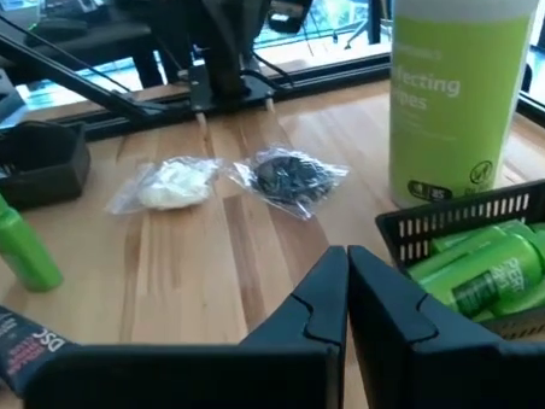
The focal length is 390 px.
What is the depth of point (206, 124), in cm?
58.2
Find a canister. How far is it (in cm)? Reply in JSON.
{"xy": [459, 83], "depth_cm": 28.6}
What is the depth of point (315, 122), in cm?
55.9
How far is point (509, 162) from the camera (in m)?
0.443
